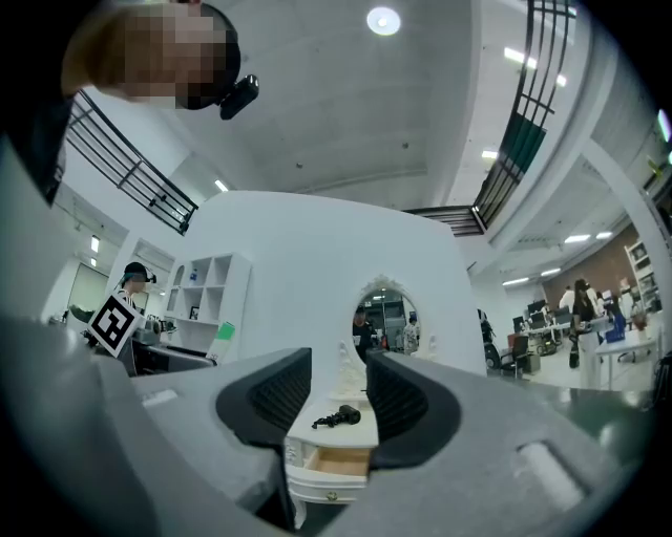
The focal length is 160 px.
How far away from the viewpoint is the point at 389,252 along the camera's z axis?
48.21 inches

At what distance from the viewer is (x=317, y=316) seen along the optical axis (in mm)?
1146

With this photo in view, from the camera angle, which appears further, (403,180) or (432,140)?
(403,180)

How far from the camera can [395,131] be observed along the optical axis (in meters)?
3.32

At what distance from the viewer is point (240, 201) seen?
2119mm

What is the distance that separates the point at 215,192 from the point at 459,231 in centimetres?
716.4

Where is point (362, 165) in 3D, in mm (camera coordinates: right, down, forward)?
(761, -3159, 4332)

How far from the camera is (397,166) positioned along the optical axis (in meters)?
4.29

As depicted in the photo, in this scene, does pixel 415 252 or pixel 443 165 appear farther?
pixel 443 165

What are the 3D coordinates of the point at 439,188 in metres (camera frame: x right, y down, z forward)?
(3.315, -2.614, 4.345)

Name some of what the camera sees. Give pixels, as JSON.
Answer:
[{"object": "black hair dryer", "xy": [337, 416]}]

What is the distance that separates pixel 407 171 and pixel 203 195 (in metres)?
7.00

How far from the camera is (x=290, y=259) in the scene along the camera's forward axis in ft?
4.66

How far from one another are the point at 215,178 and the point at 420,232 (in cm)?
591.3

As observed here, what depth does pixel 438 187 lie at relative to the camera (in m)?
4.36

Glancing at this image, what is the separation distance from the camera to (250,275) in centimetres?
146.4

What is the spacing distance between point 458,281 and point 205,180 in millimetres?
6605

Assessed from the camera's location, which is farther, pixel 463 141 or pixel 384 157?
pixel 384 157
